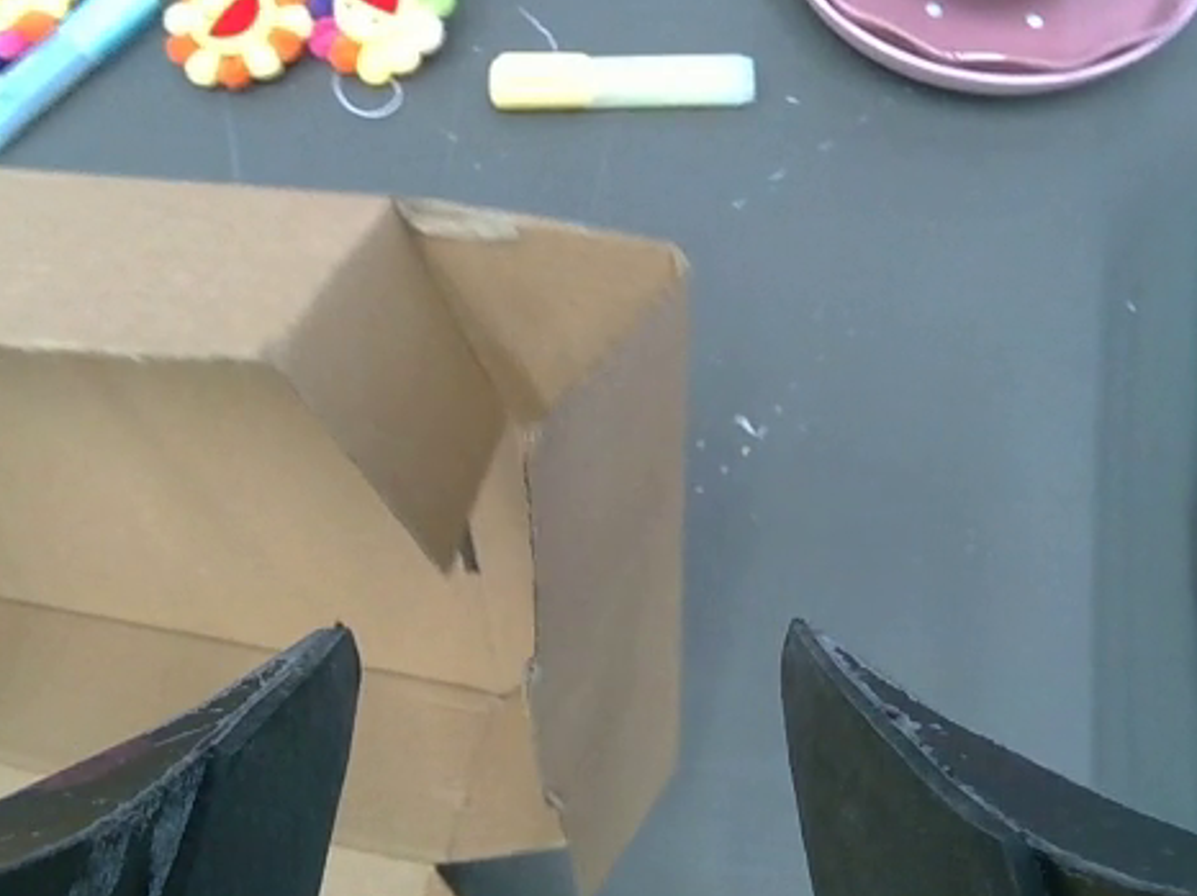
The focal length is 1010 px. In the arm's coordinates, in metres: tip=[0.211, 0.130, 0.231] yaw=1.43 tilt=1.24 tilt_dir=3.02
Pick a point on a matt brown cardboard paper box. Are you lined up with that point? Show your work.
Matt brown cardboard paper box: pixel (116, 432)
Where the gripper would land if lowered straight down: (597, 796)
Offset right in the image ≈ -0.140 m
Offset up in the image ≈ 0.092 m
Image right, in the arm's axes = (cos(yaw), sin(yaw)) = (cos(1.43), sin(1.43)) = (0.140, 0.990)
Image up, in the arm's axes = (-sin(yaw), cos(yaw)) = (-0.990, 0.140)
Move = offset right × image right + offset up × image up = -0.140 × (0.140, 0.990) + 0.092 × (-0.990, 0.140) = (-0.111, -0.126) m
Goal = tip + move = (0.211, 0.130) + (-0.111, -0.126) = (0.100, 0.004) m
Distance to move = √((-0.111)² + (-0.126)²) = 0.168 m
Lined up (within 0.02 m)? 0.168 ≥ 0.02, so no
